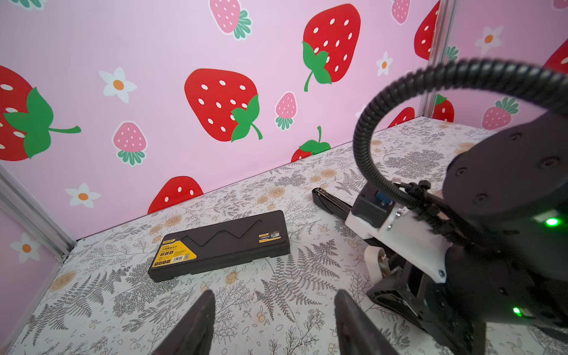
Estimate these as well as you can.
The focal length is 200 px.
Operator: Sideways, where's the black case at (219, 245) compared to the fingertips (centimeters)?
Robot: left: 9.7
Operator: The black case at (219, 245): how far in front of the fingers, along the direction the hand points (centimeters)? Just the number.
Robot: 21.3
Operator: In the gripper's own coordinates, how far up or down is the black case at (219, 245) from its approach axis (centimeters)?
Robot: down: 16.2
